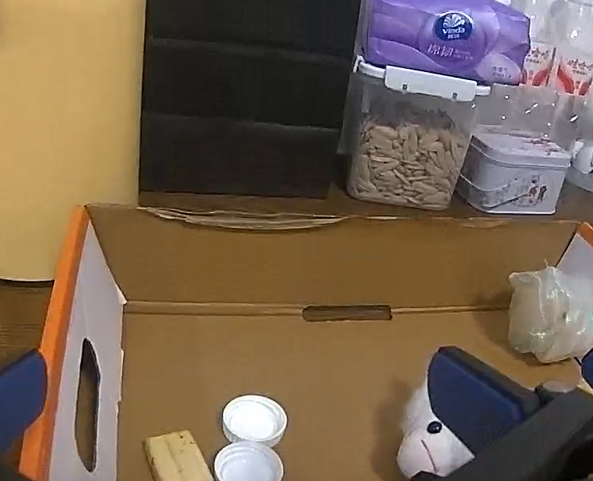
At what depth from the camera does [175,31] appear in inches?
17.41

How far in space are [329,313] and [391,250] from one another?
5.5cm

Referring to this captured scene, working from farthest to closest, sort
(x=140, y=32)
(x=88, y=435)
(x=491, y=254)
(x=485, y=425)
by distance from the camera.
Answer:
(x=491, y=254)
(x=140, y=32)
(x=88, y=435)
(x=485, y=425)

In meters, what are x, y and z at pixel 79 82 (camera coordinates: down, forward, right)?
(-0.088, 0.311, -0.120)

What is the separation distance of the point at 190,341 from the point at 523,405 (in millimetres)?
251

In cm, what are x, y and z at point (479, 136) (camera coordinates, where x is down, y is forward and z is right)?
(-9.8, 55.6, 17.8)

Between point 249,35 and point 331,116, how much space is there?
9.6cm

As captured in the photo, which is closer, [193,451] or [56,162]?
[193,451]

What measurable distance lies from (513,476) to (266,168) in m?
0.445

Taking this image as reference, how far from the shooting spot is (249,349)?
0.335m

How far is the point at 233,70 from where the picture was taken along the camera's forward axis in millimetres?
462

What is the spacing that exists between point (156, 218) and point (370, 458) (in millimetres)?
167

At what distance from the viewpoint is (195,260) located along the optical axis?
0.337m

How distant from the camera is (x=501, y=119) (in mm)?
604

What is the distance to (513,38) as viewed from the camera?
0.450 m

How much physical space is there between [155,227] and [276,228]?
0.067 metres

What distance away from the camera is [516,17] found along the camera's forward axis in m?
0.448

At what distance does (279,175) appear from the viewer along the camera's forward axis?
50.9 cm

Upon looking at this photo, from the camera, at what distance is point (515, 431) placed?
0.278ft

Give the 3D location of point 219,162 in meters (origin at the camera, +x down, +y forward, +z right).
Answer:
(-0.065, 0.495, -0.064)

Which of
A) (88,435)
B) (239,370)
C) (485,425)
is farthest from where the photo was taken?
(239,370)

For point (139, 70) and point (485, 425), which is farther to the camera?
point (139, 70)

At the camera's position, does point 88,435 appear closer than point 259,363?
Yes
